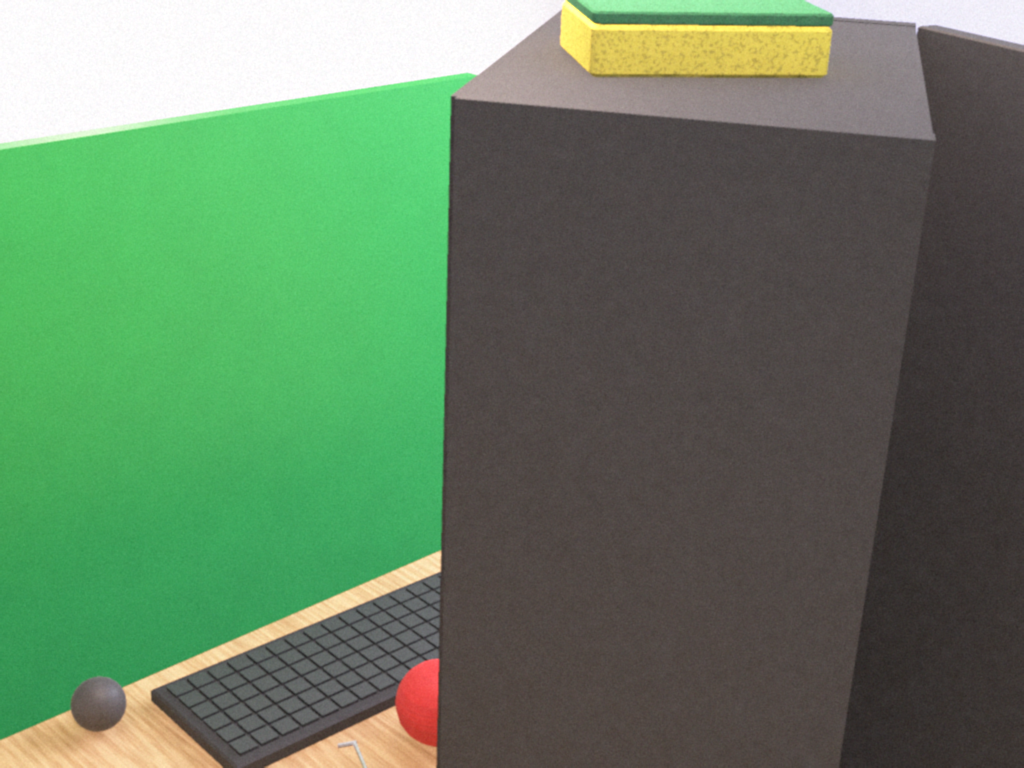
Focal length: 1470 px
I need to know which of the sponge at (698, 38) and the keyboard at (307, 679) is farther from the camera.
keyboard
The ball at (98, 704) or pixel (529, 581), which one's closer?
pixel (529, 581)
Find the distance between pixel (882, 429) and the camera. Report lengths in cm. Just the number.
62.6
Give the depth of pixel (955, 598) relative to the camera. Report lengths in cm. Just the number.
88.8
